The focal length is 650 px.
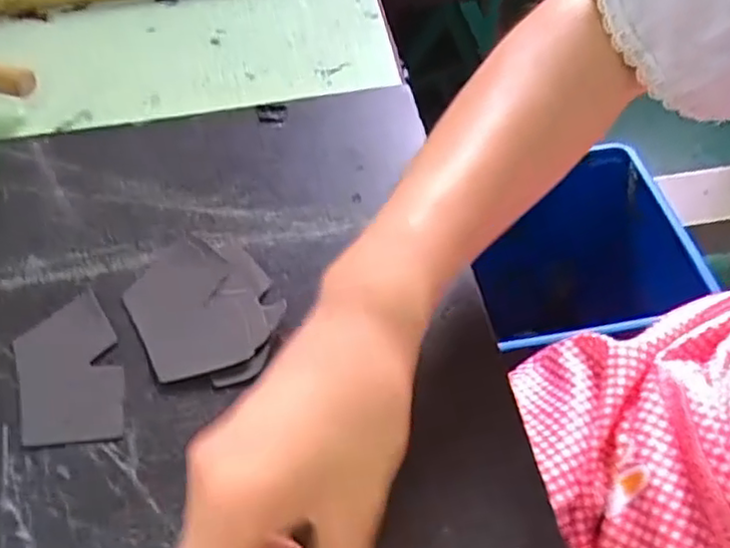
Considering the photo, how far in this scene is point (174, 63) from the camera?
532 mm

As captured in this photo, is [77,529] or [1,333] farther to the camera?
[1,333]

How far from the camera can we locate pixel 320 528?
0.229 metres

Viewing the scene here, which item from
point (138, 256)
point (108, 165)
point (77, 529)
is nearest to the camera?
point (77, 529)

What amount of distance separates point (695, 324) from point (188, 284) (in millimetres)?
331

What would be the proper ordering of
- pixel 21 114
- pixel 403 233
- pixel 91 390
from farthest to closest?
pixel 21 114 > pixel 91 390 > pixel 403 233

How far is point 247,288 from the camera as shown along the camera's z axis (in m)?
0.362

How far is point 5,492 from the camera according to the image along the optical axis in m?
0.299

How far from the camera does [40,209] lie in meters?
0.405

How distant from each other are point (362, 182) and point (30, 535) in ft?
0.872

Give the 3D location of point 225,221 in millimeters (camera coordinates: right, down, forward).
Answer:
(-87, -33, 398)

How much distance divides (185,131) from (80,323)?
163mm

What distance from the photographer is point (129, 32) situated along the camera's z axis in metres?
0.556

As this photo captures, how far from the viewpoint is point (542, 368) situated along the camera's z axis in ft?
1.546

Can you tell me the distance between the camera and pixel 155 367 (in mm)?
333

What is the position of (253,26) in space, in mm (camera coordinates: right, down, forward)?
(-98, -215, 558)

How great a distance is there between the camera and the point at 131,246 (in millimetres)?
385

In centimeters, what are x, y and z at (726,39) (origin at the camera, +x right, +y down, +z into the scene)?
(14.6, -9.5, 27.3)

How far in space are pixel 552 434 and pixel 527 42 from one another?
0.238 metres

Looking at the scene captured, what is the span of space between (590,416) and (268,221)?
0.779ft

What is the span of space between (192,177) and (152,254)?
6.4 cm

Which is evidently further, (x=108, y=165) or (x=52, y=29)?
(x=52, y=29)

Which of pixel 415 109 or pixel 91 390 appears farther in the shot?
pixel 415 109
